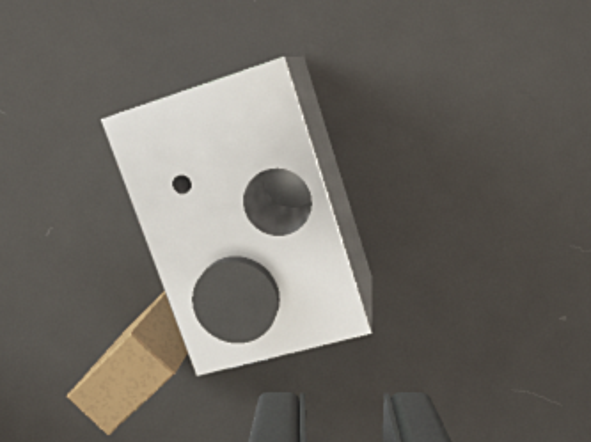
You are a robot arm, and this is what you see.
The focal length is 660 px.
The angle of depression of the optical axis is 75 degrees.
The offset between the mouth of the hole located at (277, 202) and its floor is 2.0 inches.
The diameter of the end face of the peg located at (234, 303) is 1.3 inches.
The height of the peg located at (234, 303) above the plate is 0.3 inches.
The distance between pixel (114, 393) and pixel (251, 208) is 3.8 inches.
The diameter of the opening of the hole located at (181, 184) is 0.3 inches.
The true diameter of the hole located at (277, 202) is 1.0 inches.
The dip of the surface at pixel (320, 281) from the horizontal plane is 0 degrees.
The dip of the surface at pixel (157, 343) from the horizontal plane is 89 degrees.
